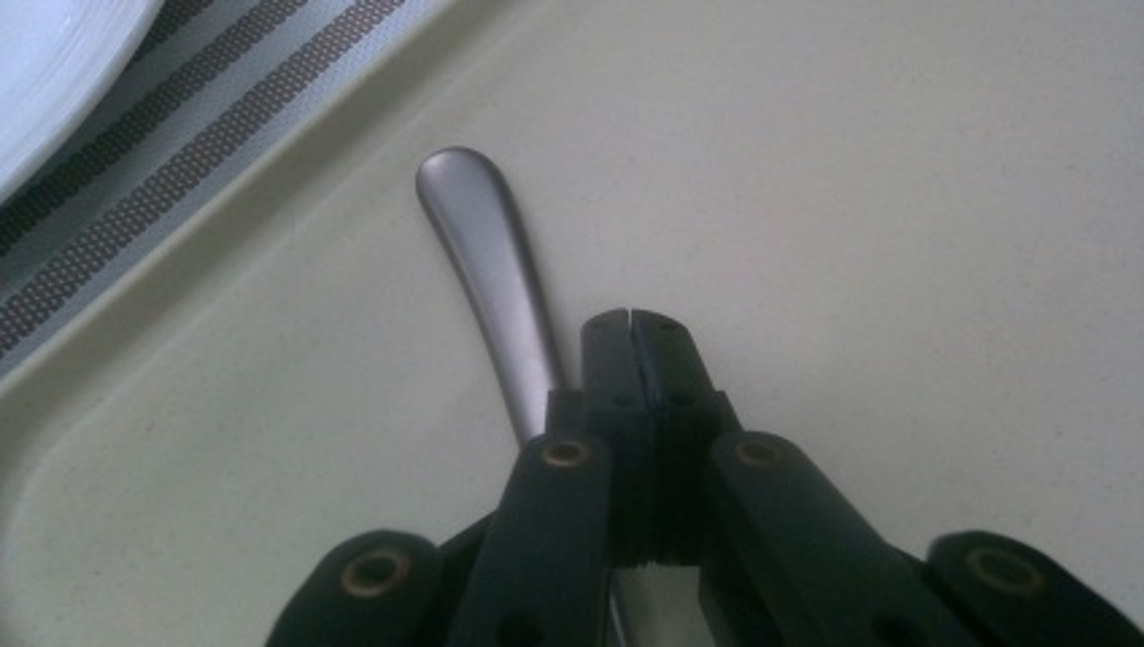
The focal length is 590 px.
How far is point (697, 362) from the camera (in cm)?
8.7
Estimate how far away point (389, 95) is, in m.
0.14
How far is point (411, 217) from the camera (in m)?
0.13
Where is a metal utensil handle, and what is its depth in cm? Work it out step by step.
Position in the image: (489, 270)
Edges: (469, 301), (534, 275)
Size in pixels = √((534 − 469)² + (301 − 275)²) = 70 px
Actual size ≈ 1.4 cm
Distance from the camera = focal length × actual size / size in pixels = 590 × 1.4 / 70 = 11.8 cm
